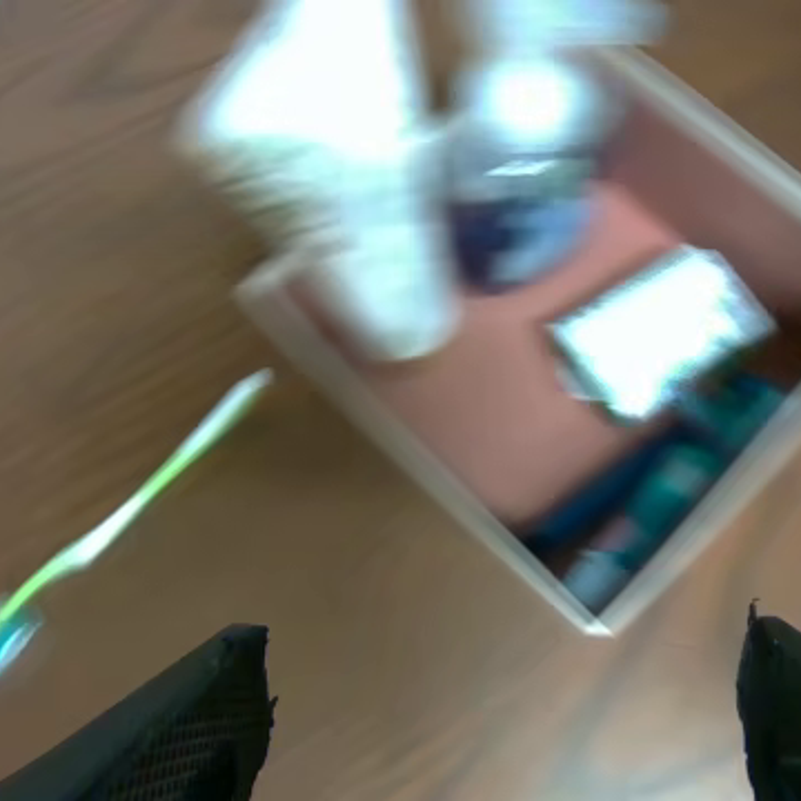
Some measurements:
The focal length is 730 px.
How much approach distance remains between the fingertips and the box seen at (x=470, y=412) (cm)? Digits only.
25.3
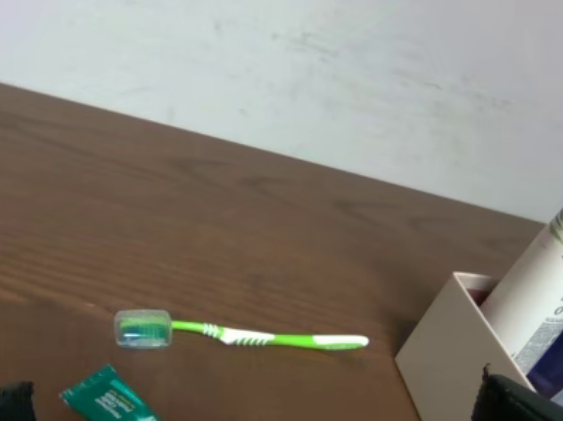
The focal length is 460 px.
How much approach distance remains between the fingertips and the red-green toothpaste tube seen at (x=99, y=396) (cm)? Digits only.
12.2
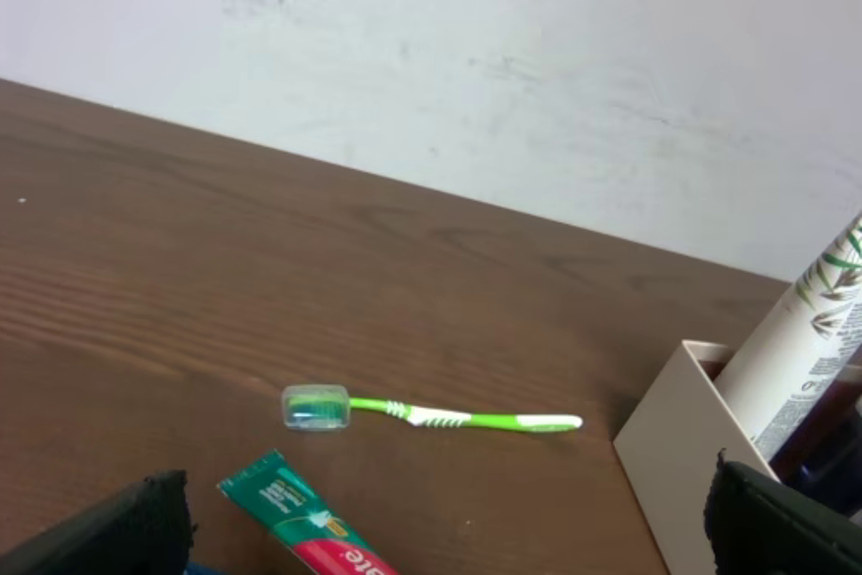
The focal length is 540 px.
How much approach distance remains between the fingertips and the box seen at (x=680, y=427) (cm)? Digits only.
16.6
